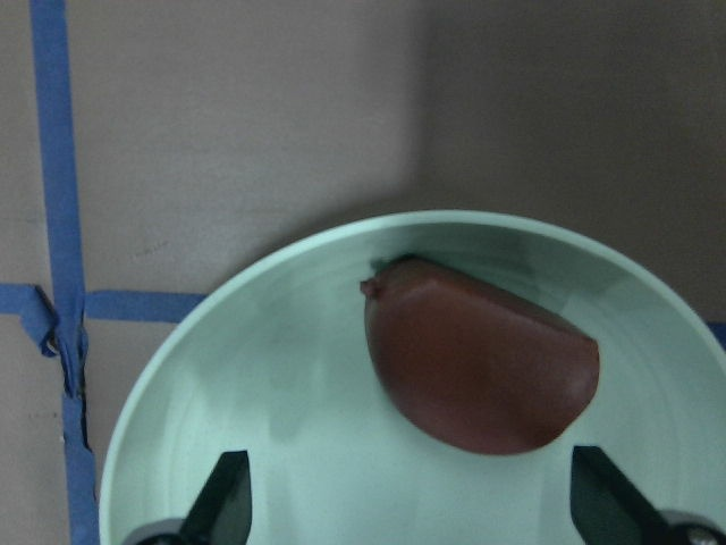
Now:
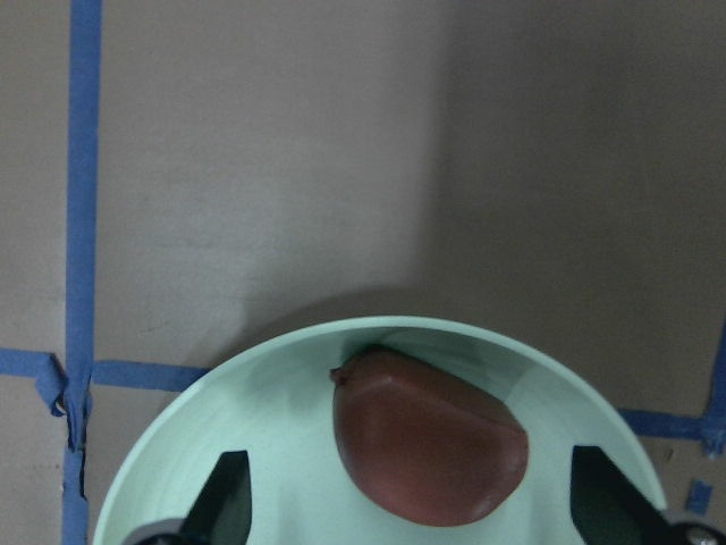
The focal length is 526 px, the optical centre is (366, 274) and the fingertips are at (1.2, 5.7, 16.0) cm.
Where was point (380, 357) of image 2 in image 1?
[416, 264]
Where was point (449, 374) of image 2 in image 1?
[495, 286]
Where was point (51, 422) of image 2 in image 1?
[43, 365]
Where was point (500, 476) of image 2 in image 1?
[568, 392]
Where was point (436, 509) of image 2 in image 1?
[492, 434]
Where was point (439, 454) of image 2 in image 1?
[495, 369]
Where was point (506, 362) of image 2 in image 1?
[560, 268]
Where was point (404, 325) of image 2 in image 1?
[441, 221]
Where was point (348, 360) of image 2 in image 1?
[379, 272]
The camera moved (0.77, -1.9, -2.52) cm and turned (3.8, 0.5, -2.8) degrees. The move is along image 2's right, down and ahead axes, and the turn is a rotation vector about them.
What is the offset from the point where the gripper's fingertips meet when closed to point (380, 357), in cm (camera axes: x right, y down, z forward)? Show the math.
In image 1: (416, 264)
Lens distortion: small
Without the rotation = (416, 264) rotated by (-3.8, -0.5, 2.8) degrees = (411, 301)
Shift in y = 301 - 357 = -56 px
Pixels from centre = 301 - 274 = 27 px
Depth = (focal length * move down - pixels from centre * move ahead) / shift = (526 * (-1.9) - 27 * (-2.52)) / (-56) = (-999.4 - (-68.04)) / (-56) = -931.36 / (-56) = 16.6 cm
Right of the camera = (x - centre x) * depth / focal length = (380 - 366) * 16.6 / 526 = 0.4 cm
Down from the camera = (y - centre y) * depth / focal length = (357 - 274) * 16.6 / 526 = 2.6 cm
Offset = (right, down, depth) - fingertips = (0.4, 2.6, 16.6) - (1.2, 5.7, 16.0) = (-0.8, -3.1, 0.6) cm
Would the fingertips close on that exact spot? no
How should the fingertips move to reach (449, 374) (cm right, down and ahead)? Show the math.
In image 1: (495, 286)
Lens distortion: small
Without the rotation = (495, 286) rotated by (-3.8, -0.5, 2.8) degrees = (489, 327)
Shift in y = 327 - 374 = -47 px
Pixels from centre = 327 - 274 = 53 px
Depth = (focal length * move down - pixels from centre * move ahead) / shift = (526 * (-1.9) - 53 * (-2.52)) / (-47) = (-999.4 - (-133.56)) / (-47) = -865.84 / (-47) = 18.4 cm
Right of the camera = (x - centre x) * depth / focal length = (449 - 366) * 18.4 / 526 = 2.9 cm
Down from the camera = (y - centre y) * depth / focal length = (374 - 274) * 18.4 / 526 = 3.5 cm
Offset = (right, down, depth) - fingertips = (2.9, 3.5, 18.4) - (1.2, 5.7, 16.0) = (1.7, -2.2, 2.4) cm
Would the fingertips close on that exact spot? no
